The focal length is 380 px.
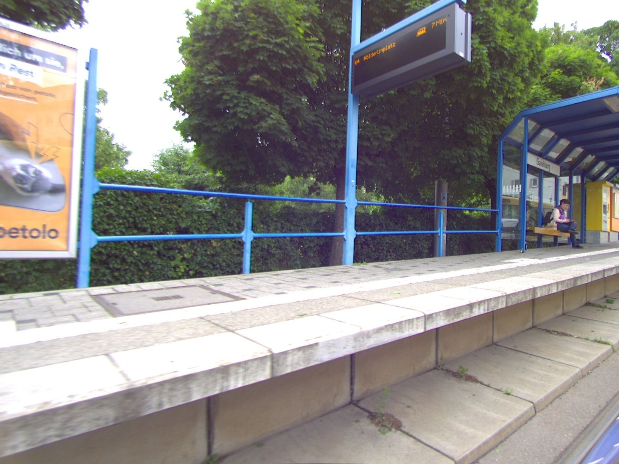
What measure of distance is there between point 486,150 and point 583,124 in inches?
108

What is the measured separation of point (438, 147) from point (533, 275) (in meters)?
5.26

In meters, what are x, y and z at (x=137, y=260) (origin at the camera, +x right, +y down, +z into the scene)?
(-2.82, 0.44, 6.42)

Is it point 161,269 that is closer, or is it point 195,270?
point 161,269

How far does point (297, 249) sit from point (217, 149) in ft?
10.6

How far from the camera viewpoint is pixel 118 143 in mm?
28379

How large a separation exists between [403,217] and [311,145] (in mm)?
4630

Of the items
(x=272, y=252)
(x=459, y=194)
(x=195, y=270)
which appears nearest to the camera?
(x=195, y=270)

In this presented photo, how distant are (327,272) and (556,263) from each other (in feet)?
11.0

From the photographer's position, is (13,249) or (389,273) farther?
(389,273)

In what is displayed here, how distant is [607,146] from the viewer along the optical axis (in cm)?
1093

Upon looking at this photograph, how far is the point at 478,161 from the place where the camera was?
8776 mm

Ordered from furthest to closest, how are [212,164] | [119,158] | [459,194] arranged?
[119,158]
[459,194]
[212,164]

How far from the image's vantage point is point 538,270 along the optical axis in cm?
467

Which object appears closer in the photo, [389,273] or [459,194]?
[389,273]

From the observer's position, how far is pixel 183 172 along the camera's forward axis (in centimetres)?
1291

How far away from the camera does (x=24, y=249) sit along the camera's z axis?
127 inches

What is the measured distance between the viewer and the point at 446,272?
14.5 feet

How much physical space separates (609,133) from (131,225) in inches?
459

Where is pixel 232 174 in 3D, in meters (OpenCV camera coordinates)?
(-1.50, -1.09, 7.51)

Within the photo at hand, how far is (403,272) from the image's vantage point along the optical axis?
451 cm

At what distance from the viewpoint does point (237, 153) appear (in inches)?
272

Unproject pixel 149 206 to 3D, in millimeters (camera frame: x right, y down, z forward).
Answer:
(-2646, -408, 6465)
